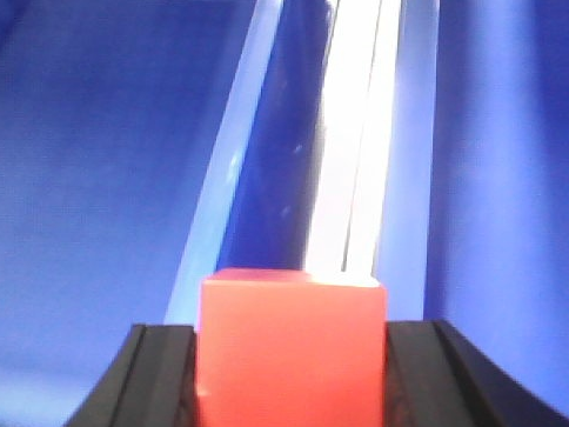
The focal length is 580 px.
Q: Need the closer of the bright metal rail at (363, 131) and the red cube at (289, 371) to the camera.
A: The red cube is in front.
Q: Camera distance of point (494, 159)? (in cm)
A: It's roughly 44.3 centimeters from the lens.
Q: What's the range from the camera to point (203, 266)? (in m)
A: About 0.240 meters.
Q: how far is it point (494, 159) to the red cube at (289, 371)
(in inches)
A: Roughly 15.1 inches in a straight line.
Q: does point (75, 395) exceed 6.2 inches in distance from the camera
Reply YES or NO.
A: YES
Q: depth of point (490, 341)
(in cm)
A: I'd estimate 36.8 centimeters.
